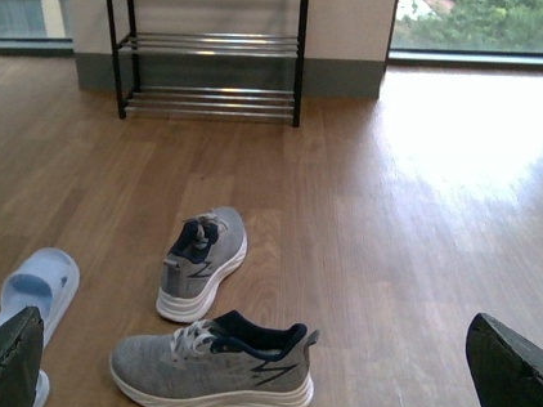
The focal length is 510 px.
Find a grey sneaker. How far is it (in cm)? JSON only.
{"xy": [227, 362], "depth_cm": 62.4}
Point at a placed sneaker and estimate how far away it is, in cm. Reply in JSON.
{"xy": [209, 249], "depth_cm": 79.8}
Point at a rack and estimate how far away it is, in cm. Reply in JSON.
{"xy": [272, 102], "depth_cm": 153.2}
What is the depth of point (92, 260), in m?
0.906
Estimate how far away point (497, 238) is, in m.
0.947
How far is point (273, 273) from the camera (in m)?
0.868
